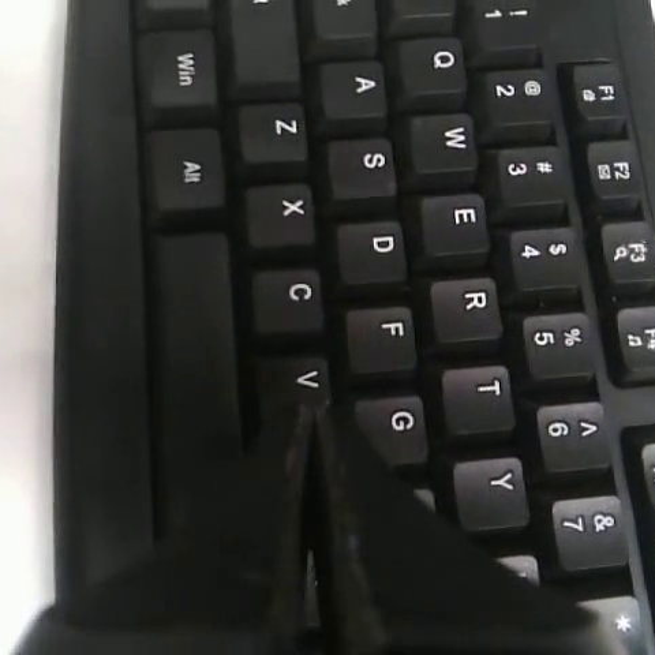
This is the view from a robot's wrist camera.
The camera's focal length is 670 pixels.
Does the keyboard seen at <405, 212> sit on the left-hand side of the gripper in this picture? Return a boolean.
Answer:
false
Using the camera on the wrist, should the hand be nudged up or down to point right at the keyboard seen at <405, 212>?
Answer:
up
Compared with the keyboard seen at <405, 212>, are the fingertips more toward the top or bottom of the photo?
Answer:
bottom
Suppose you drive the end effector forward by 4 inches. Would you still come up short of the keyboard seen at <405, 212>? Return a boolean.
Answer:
false
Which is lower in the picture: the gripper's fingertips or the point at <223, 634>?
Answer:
the point at <223, 634>
